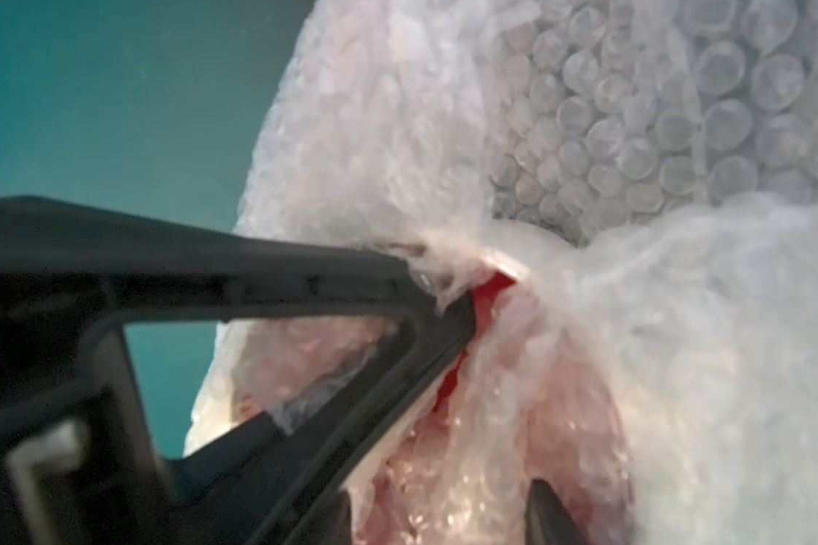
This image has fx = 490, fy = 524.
What depth does the camera see the bubble wrap at 633,36 at? [meters]
0.104
Does the ray from the fingers go within 0.04 m of the bubble wrap at 633,36? (yes/no)
no
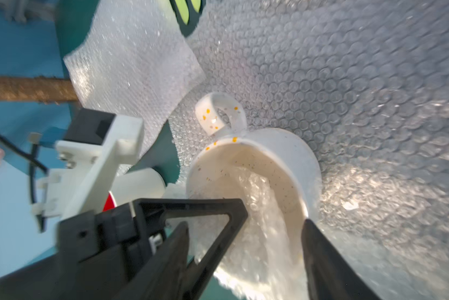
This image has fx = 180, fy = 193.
What depth does the camera see the handle at 215,101 at? [meters]
0.146
